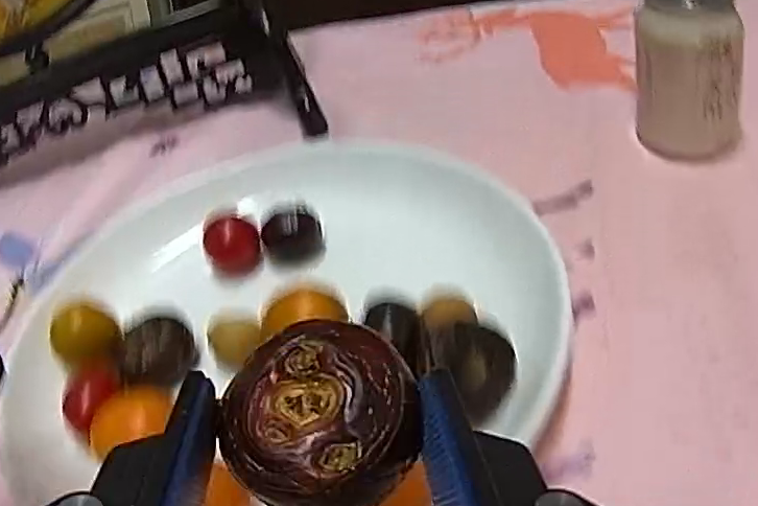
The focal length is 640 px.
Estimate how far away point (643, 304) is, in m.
0.253
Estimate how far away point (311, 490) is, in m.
0.111
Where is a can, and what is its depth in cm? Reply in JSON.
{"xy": [689, 69], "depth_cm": 28.8}
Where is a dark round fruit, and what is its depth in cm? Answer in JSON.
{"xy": [318, 422], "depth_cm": 11.3}
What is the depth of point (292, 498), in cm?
11.3
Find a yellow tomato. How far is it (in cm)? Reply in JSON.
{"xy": [84, 330], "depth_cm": 28.2}
